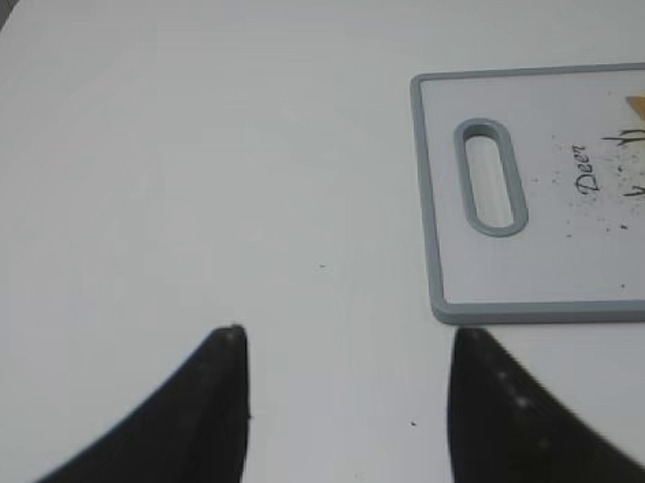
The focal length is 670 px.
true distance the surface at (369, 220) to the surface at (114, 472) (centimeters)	38.0
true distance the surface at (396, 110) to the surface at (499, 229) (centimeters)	14.0
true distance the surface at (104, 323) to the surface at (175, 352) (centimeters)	5.2
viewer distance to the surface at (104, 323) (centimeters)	41.8
